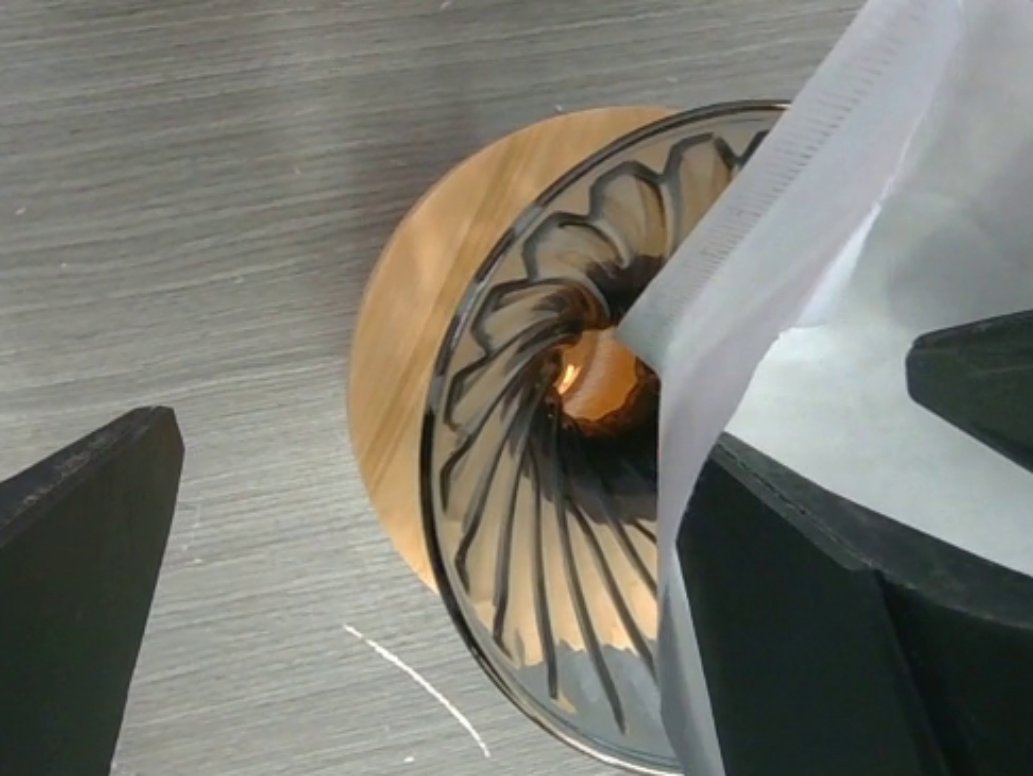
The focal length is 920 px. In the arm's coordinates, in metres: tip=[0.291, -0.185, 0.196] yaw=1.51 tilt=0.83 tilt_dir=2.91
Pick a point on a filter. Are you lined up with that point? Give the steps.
Filter: at (997, 173)
Going straight down, the gripper lands at: (415, 436)
Error right in the picture ≈ 0.074 m
Error up in the picture ≈ 0.040 m
Picture right, in the arm's axes = (cos(yaw), sin(yaw)) = (cos(1.51), sin(1.51)) = (0.061, 0.998)
Picture up, in the arm's axes = (-sin(yaw), cos(yaw)) = (-0.998, 0.061)
Move = error right × picture right + error up × picture up = 0.074 × (0.061, 0.998) + 0.040 × (-0.998, 0.061) = (-0.035, 0.076) m
New position = tip + move = (0.291, -0.185) + (-0.035, 0.076) = (0.256, -0.109) m
Distance to move = √((-0.035)² + 0.076²) = 0.084 m
Lined up (within 0.02 m)? 0.084 ≥ 0.02, so no
